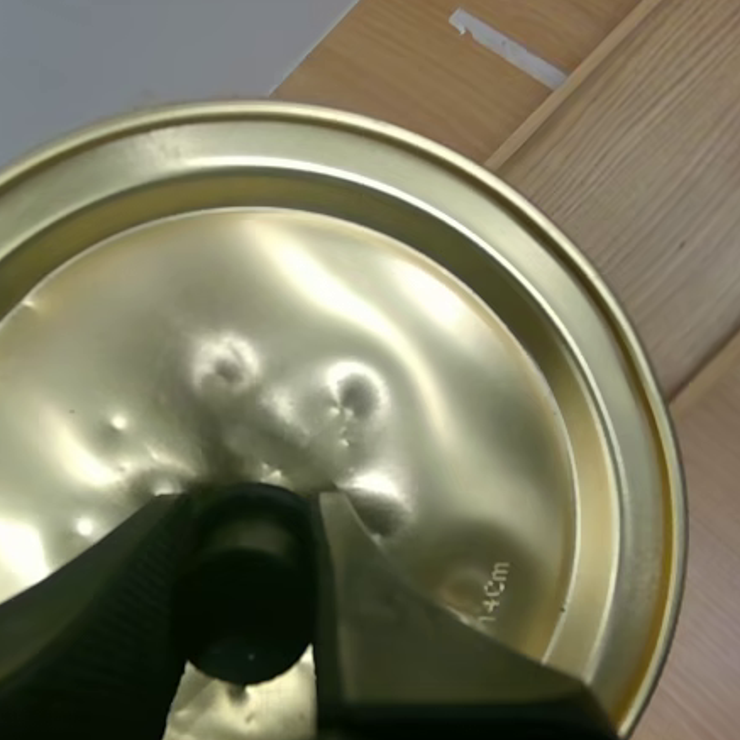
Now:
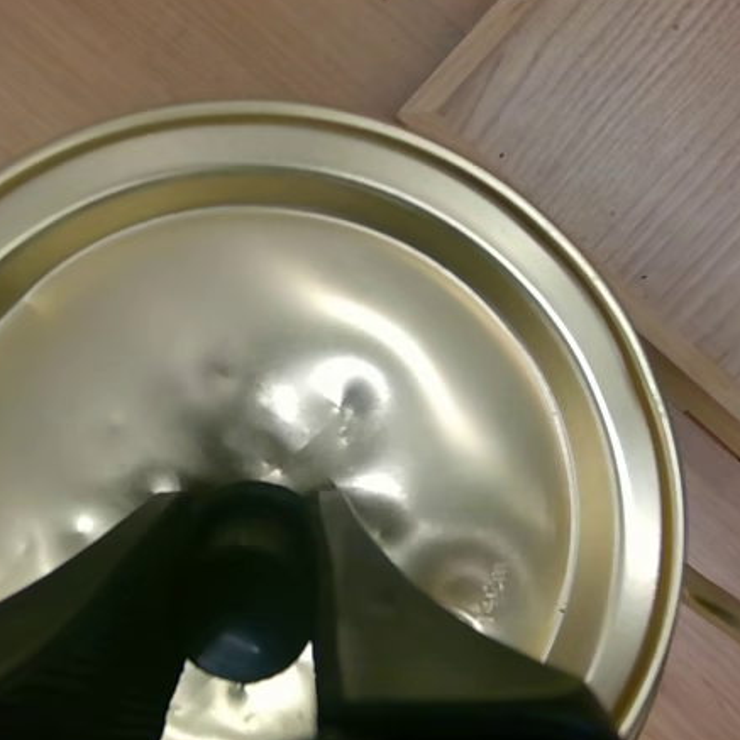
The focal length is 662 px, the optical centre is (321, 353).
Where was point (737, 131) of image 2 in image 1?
[623, 239]
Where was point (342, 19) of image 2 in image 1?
hidden
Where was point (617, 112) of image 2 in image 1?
hidden
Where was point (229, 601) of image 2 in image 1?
moved
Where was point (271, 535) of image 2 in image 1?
on the gripper
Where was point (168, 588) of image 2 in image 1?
on the gripper
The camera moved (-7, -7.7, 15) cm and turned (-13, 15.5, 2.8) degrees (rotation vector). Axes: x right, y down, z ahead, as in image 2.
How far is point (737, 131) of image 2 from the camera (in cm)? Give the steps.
In image 1: (623, 239)
Lens distortion: small
Corrected for the turn = (623, 239) rotated by (13, -15.5, -2.8) degrees = (429, 80)
Disparity in x = 429 - 737 = -308 px
Pixels from centre = 429 - 321 = 108 px
Depth = (focal length * move right - pixels from centre * move ahead) / disparity = (662 * (-7) - 108 * 15) / (-308) = (-4634 - 1620) / (-308) = -6254 / (-308) = 20.3 cm
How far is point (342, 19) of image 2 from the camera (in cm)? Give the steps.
In image 1: hidden, so can't triangulate
Estimated depth ~ 20.8 cm
